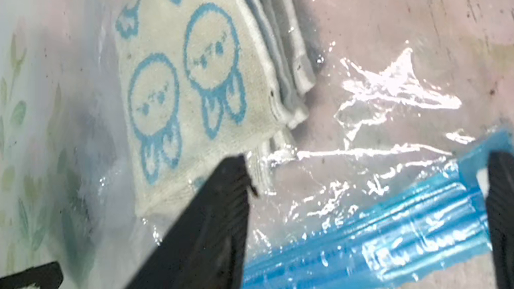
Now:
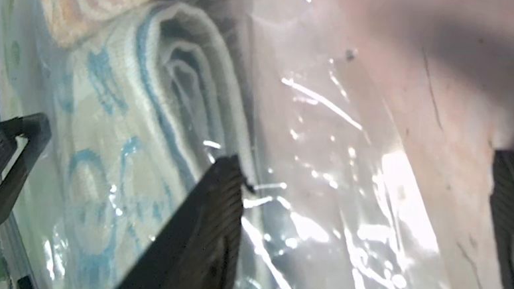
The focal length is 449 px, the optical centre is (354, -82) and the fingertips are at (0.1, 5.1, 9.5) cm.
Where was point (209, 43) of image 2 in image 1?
out of view
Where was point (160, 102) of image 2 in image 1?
out of view
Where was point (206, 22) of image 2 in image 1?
out of view
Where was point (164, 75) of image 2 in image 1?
out of view
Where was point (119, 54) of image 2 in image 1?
out of view
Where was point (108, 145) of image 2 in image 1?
[173, 33]
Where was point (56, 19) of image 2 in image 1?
out of view
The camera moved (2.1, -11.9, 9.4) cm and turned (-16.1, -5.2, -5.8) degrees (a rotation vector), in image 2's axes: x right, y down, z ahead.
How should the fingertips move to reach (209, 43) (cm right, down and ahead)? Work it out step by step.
Same point in image 1: out of view, so can't triangulate
Depth by eye ≈ 16.8 cm
Right of the camera ≈ -5.5 cm
Down from the camera ≈ 4.4 cm
Offset = (right, down, depth) - fingertips = (-5.5, 4.4, 16.8) - (0.1, 5.1, 9.5) = (-5.6, -0.7, 7.3) cm
Between the fingers? no
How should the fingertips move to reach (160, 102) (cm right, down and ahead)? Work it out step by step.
Same point in image 1: out of view, so can't triangulate
Depth by eye ≈ 15.6 cm
Right of the camera ≈ -6.8 cm
Down from the camera ≈ 6.0 cm
Offset = (right, down, depth) - fingertips = (-6.8, 6.0, 15.6) - (0.1, 5.1, 9.5) = (-6.9, 0.9, 6.1) cm
Between the fingers? no
